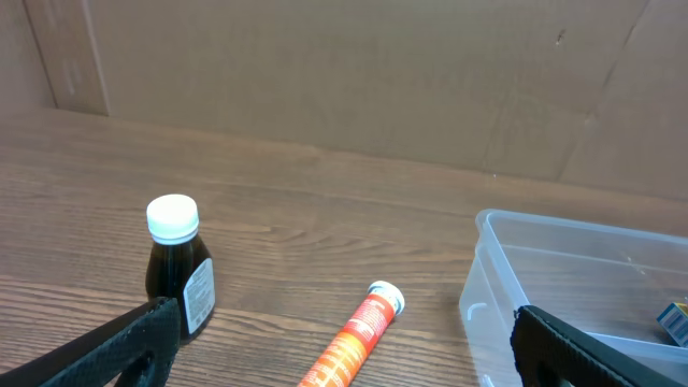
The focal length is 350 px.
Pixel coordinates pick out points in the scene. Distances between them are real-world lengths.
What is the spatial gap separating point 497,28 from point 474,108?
0.392 feet

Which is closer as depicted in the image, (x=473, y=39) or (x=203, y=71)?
(x=473, y=39)

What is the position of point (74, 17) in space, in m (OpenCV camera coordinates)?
(-0.421, -0.275, 0.537)

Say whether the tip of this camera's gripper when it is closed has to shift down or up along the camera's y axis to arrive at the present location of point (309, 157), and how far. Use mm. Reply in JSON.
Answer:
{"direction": "up", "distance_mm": 95}

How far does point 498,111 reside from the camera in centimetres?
57.0

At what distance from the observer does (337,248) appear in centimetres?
38.1

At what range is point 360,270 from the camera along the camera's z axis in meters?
0.357

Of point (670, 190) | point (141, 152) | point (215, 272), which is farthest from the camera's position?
point (670, 190)

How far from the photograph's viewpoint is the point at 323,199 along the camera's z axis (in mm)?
468

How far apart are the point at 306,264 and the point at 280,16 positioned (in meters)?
0.379

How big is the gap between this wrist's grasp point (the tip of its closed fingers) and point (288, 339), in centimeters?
20.2

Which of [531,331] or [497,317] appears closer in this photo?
[531,331]

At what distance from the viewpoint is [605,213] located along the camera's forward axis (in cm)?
54.4

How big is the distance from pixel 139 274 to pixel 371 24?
0.444 m

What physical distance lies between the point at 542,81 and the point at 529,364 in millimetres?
571

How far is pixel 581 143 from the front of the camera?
0.590 metres

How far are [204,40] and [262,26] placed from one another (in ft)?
0.317

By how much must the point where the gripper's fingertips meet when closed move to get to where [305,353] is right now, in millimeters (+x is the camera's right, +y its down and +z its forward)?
(-29, 88, 172)

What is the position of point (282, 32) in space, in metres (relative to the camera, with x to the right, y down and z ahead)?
(-0.096, -0.246, 0.528)

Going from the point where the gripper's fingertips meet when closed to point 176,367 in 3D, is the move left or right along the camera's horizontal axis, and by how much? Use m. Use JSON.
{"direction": "left", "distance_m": 0.117}

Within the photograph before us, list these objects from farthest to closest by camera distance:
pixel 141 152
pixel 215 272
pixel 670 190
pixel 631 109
pixel 670 190 > pixel 631 109 > pixel 141 152 > pixel 215 272

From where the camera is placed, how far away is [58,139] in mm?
516

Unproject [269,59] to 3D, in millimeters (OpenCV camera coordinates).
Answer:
(-120, -213, 549)

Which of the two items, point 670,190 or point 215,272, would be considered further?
point 670,190

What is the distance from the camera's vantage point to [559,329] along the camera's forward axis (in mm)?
77

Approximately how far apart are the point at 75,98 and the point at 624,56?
0.893 metres

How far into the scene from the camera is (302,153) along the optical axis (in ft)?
1.923
